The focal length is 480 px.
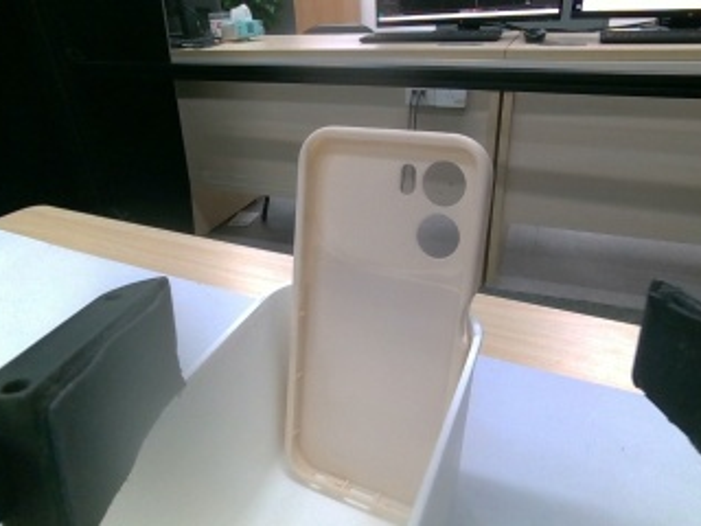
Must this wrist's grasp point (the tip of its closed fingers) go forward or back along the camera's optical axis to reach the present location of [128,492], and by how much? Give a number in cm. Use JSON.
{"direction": "forward", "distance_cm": 3.3}

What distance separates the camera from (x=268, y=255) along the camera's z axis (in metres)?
0.48

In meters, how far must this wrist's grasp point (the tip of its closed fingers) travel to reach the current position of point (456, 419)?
0.07

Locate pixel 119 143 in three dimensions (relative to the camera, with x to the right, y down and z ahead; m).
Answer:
(-0.689, -0.357, 1.428)

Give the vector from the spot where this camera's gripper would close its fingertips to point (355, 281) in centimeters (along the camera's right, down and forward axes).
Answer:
(-0.9, 0.2, 9.8)

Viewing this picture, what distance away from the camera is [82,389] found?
0.208ft

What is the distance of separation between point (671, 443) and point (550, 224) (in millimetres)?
1218

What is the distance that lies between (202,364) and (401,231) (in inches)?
3.68

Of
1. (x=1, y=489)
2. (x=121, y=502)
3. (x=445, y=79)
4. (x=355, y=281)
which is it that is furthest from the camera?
(x=445, y=79)

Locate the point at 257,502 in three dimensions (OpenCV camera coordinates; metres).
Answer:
(-0.044, 0.113, 0.224)

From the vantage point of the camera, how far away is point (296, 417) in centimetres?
23.3

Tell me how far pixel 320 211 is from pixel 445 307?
68mm

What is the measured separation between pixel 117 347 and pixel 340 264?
14.3cm

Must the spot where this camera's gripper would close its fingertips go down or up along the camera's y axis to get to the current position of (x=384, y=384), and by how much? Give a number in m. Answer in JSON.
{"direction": "down", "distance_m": 0.048}

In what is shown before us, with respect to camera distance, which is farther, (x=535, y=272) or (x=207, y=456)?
(x=535, y=272)

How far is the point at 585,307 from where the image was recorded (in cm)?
144.8

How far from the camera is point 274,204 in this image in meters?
2.14

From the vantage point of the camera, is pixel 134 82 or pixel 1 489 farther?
pixel 134 82

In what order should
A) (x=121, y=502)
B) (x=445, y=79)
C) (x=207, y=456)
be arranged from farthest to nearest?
(x=445, y=79) > (x=207, y=456) > (x=121, y=502)

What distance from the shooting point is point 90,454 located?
6.5 cm

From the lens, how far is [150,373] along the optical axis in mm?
82

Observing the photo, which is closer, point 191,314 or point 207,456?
point 207,456

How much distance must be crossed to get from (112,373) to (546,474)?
22.9 centimetres

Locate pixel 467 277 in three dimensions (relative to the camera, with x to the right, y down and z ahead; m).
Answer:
(0.046, 0.006, 0.188)

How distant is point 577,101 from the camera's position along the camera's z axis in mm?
1187

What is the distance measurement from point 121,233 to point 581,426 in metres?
0.51

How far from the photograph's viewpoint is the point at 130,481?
5.79 inches
